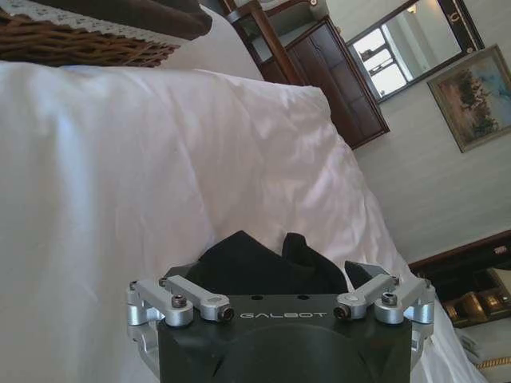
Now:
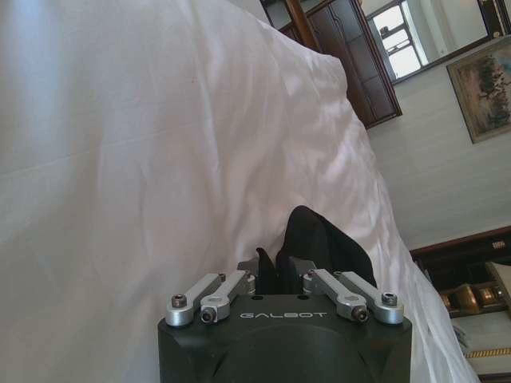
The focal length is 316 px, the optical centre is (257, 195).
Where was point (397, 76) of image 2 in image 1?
[381, 94]
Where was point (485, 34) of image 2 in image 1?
[460, 51]
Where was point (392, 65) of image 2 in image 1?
[375, 84]
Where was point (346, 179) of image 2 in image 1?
[326, 201]
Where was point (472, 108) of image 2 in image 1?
[456, 120]
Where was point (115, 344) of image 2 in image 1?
[128, 339]
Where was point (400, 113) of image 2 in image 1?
[388, 130]
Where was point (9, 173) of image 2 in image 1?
[62, 234]
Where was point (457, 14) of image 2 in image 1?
[430, 35]
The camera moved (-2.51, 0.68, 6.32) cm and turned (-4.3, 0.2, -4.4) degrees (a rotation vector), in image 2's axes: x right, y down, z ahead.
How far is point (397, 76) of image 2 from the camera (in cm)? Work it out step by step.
Same point in image 1: (381, 94)
Lens distortion: small
Corrected for the turn = (381, 94) rotated by (4.3, -0.2, 4.4) degrees = (391, 78)
Parallax in x = 391 - 397 = -6 px, too small to triangulate
Depth by eye: about 298.2 cm
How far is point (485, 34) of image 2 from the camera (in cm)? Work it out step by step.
Same point in image 1: (460, 51)
Lens distortion: small
Corrected for the turn = (460, 51) rotated by (4.3, -0.2, 4.4) degrees = (477, 39)
Parallax in x = 477 - 485 = -8 px, too small to triangulate
Depth by eye: about 267.3 cm
